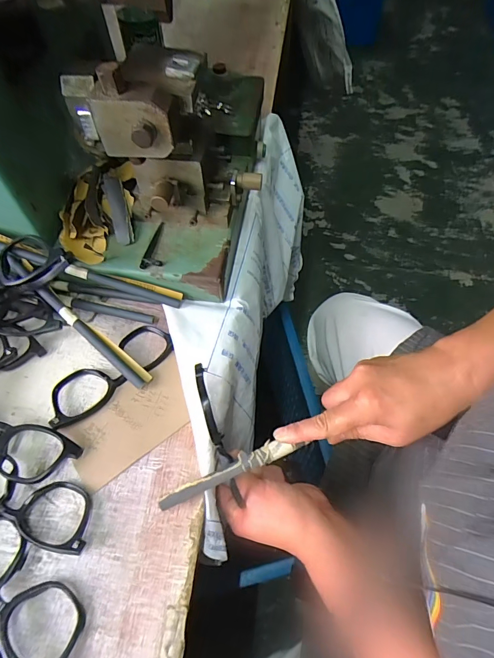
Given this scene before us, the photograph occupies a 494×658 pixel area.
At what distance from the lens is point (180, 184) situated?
0.385 metres

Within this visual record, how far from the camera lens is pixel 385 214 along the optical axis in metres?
1.566

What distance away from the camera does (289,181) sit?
2.137ft

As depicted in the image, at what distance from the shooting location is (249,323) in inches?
16.56

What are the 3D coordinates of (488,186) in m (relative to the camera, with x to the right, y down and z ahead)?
(1.070, -0.631, 1.654)

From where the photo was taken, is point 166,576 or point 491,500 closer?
point 491,500

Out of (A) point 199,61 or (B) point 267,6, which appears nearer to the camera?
(A) point 199,61

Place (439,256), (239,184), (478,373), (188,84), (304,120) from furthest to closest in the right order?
(304,120), (439,256), (239,184), (188,84), (478,373)

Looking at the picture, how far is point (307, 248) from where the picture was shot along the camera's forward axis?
1447 mm

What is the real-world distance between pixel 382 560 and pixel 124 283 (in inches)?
13.40

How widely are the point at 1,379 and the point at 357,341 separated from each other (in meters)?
0.468

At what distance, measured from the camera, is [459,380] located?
0.885 feet

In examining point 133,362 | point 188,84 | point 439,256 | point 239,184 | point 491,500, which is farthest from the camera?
point 439,256

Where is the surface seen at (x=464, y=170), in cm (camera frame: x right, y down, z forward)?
(99.8, -72.7, 171.7)

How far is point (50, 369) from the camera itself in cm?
38.2

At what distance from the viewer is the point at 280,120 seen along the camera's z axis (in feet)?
2.032

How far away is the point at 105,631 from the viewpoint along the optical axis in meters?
0.268

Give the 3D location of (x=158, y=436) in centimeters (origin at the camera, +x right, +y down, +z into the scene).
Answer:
(-8.0, 9.8, 34.1)

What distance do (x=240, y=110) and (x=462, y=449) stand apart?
1.634ft

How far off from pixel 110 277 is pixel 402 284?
1.201 m

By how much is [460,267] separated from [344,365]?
3.514 feet

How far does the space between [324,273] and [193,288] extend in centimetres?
106.5

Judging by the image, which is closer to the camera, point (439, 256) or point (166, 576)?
point (166, 576)
